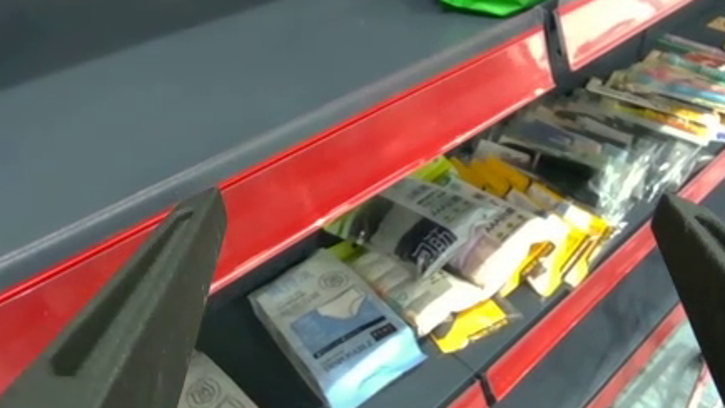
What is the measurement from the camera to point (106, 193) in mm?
234

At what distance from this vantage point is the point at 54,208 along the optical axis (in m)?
0.23

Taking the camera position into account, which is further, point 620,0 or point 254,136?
point 620,0

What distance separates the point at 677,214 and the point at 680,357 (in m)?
1.27

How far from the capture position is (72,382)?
79mm

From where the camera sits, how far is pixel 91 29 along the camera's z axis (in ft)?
1.21

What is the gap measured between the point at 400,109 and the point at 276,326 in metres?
0.44

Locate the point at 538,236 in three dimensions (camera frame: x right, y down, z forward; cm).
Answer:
(22.7, 4.3, 69.5)

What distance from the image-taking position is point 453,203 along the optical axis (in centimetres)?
72.2

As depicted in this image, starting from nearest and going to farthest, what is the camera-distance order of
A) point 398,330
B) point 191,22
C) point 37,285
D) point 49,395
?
point 49,395
point 37,285
point 191,22
point 398,330

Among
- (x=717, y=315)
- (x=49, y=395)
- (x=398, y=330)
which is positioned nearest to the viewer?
(x=49, y=395)

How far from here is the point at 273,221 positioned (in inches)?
10.06

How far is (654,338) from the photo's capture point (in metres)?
1.10

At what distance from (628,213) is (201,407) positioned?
0.63 meters

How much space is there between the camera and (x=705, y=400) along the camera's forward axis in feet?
3.53

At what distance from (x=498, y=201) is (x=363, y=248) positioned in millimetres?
197

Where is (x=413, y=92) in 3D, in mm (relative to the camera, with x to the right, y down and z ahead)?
(27, -58, 293)

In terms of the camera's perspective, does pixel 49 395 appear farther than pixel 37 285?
No

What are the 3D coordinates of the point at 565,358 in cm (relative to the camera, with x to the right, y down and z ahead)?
(39.7, 30.4, 103.8)

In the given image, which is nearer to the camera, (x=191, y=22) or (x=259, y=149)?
(x=259, y=149)

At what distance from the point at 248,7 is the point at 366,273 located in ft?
1.35

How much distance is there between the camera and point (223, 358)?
0.66 meters
